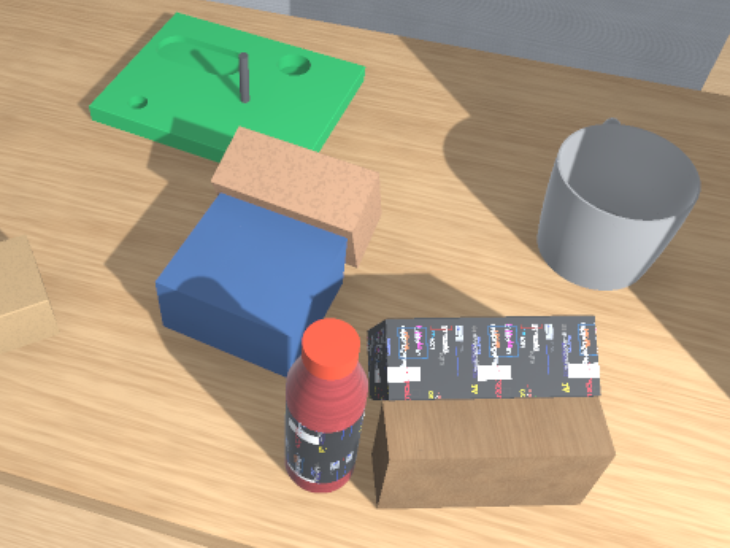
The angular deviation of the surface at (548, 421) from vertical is 90°.
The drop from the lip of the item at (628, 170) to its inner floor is 8 cm.
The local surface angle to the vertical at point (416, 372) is 60°.
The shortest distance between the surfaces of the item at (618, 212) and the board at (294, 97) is 19 cm.
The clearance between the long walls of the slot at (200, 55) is 4 cm.
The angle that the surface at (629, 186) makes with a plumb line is 5°.
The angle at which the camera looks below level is 51°.
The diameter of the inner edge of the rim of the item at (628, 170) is 10 cm.
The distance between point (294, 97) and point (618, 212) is 29 cm.
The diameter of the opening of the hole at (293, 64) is 3 cm.
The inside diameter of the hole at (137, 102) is 2 cm.
